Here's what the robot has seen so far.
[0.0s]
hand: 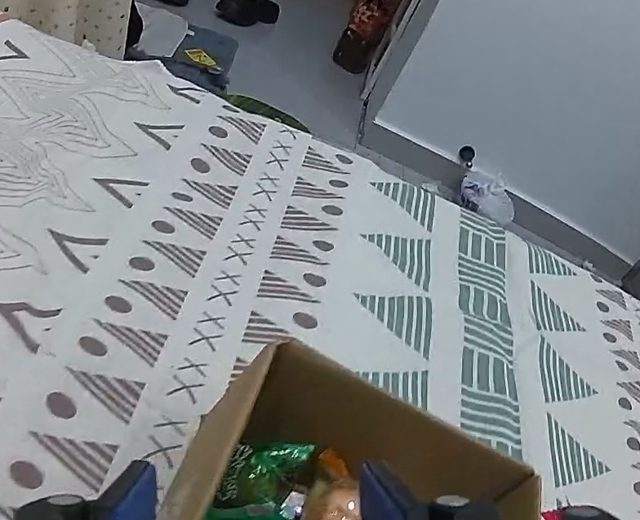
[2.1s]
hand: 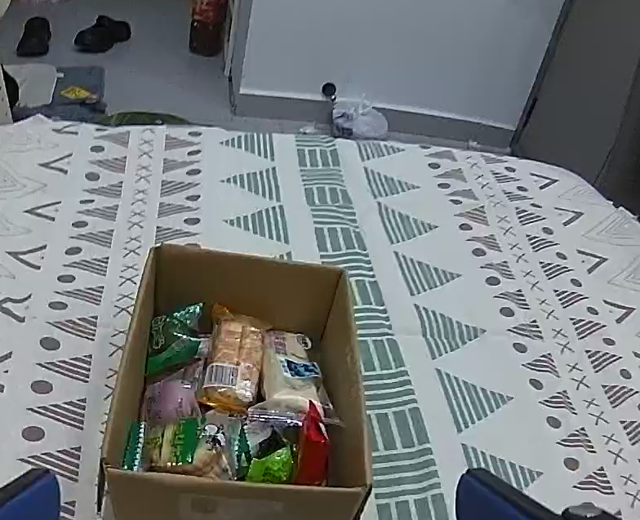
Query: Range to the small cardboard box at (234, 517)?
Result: About 0.332 meters
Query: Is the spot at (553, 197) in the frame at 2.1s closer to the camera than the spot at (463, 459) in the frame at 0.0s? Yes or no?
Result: No
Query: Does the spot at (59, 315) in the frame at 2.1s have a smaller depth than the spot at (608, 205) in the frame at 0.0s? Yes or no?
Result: Yes
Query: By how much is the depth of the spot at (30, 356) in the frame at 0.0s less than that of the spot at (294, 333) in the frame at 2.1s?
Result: 0.187 meters
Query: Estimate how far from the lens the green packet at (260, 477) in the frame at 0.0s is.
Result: About 0.270 meters
